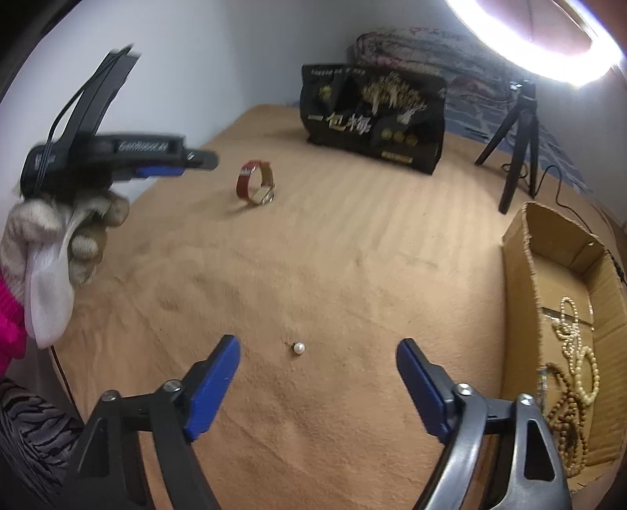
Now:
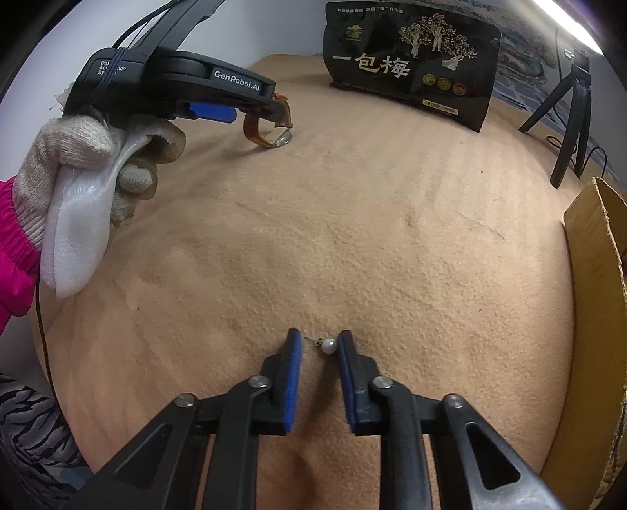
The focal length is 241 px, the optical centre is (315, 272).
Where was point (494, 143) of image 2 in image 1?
[442, 184]
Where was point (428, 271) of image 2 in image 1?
[369, 296]
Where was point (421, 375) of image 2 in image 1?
[363, 366]
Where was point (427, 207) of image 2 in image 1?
[372, 249]
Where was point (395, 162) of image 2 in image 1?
[351, 215]
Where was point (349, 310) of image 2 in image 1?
[313, 324]
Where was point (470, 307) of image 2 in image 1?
[400, 320]
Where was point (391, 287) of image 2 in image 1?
[341, 309]
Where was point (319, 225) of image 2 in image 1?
[292, 268]
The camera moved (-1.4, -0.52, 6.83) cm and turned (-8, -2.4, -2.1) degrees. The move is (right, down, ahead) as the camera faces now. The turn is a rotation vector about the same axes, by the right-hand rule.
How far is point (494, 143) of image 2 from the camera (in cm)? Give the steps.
Same point in image 1: (442, 184)
Lens distortion: too large to triangulate
Estimated depth ~ 19.5 cm
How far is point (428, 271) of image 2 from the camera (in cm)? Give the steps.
Same point in image 1: (369, 296)
Lens distortion: too large to triangulate
Estimated depth ~ 13.5 cm
